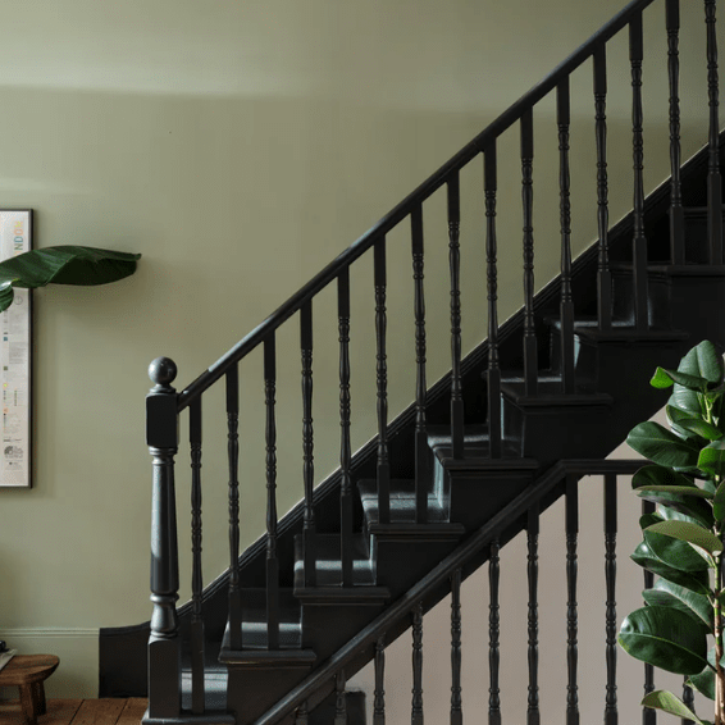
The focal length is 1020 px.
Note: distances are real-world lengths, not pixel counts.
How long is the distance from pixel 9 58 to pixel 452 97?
5.97 feet

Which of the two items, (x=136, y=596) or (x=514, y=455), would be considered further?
(x=136, y=596)

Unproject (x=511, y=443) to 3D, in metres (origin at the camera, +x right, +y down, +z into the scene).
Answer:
(0.49, 0.27, 3.36)

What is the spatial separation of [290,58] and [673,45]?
5.39ft

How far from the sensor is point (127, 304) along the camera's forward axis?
4128mm

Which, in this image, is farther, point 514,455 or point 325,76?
point 325,76

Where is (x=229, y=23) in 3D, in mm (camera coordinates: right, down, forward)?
(-542, -1386, 4075)

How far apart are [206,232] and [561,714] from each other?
2418 millimetres

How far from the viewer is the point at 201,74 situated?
161 inches

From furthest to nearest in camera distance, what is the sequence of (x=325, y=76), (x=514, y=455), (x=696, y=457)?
(x=325, y=76), (x=514, y=455), (x=696, y=457)

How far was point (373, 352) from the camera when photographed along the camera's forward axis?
4.17 metres

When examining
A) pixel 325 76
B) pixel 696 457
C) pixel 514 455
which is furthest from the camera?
pixel 325 76

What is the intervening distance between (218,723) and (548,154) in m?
2.48

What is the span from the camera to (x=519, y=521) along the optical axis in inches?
129

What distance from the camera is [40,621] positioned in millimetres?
4178

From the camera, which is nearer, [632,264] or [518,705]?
[632,264]

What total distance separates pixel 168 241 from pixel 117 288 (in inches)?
11.1

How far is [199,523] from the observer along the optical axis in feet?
10.5

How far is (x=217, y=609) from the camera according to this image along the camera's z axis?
4091 mm

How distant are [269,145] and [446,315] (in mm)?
1007

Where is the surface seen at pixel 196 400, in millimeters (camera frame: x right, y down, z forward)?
(-510, 115, 3128)

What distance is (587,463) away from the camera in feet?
10.5

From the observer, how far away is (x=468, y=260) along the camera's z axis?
416 centimetres
